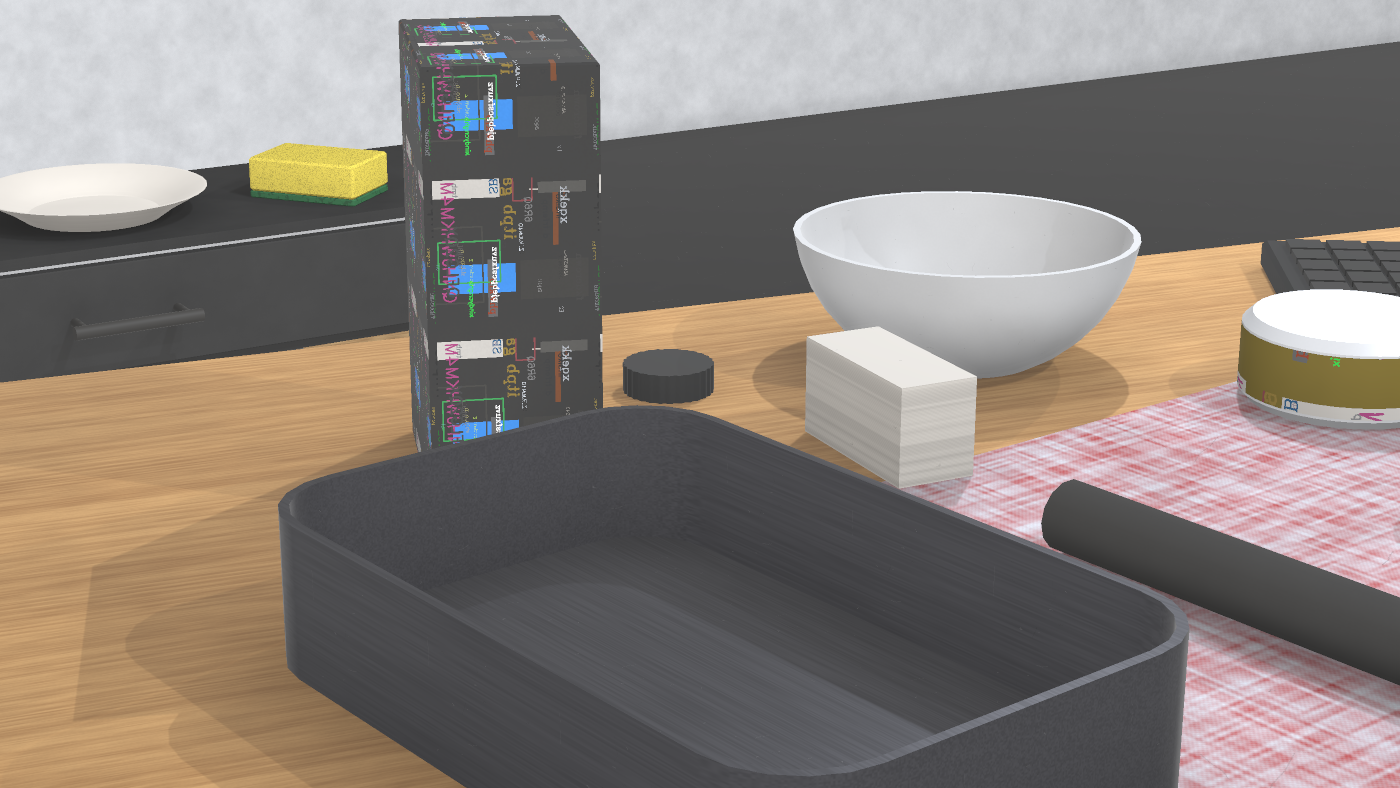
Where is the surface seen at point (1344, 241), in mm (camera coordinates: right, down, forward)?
(307, -73, 1156)

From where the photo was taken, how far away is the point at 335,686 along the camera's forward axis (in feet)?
2.32

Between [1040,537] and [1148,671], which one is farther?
[1040,537]

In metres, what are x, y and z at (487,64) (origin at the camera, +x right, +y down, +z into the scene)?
(-0.070, -0.109, 0.804)

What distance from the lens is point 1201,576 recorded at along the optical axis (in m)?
0.76

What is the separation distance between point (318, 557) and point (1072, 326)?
0.39 m

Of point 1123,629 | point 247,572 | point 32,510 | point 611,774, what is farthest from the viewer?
point 32,510

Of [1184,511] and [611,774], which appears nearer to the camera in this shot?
[611,774]

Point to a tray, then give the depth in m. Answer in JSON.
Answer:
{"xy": [714, 621], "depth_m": 0.759}

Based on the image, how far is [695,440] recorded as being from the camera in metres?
0.81

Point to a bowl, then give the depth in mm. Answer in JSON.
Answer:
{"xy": [971, 244], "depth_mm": 1085}

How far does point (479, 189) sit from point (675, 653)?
0.591 ft

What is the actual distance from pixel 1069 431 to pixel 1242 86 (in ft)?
14.87

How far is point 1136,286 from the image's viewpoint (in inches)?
44.95

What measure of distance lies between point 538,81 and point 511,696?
25.4 centimetres

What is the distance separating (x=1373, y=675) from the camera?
0.73 meters

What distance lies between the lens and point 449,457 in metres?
0.77

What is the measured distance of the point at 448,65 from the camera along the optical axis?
0.80 m

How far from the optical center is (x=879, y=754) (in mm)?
672
